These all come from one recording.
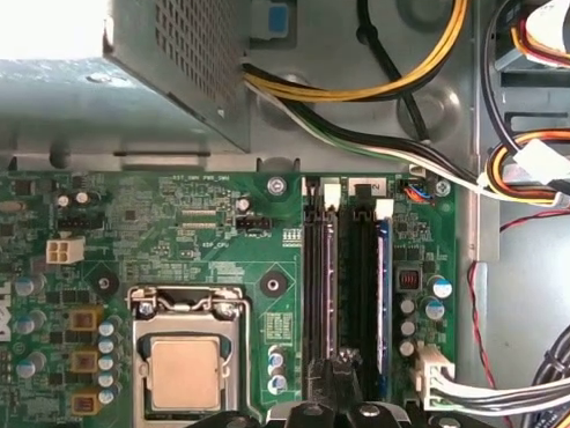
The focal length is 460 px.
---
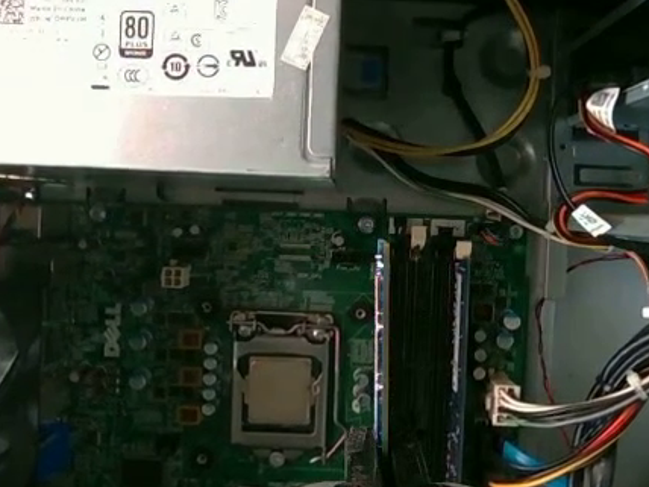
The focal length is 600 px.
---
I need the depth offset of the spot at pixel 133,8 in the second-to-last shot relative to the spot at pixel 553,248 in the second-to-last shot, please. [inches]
-5.6

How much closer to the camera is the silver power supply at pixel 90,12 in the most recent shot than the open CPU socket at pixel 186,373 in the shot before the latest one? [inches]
1.9

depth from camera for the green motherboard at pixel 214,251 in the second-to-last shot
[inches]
8.0

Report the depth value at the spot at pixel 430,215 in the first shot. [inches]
7.9

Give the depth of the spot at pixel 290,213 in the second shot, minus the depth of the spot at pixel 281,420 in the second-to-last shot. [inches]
7.6

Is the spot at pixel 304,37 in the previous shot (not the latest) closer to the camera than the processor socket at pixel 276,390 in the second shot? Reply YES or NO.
YES

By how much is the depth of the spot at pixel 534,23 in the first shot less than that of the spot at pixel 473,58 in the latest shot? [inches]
6.1

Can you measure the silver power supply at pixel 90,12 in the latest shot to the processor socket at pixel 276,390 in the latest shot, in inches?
7.7

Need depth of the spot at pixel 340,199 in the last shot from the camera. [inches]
11.8

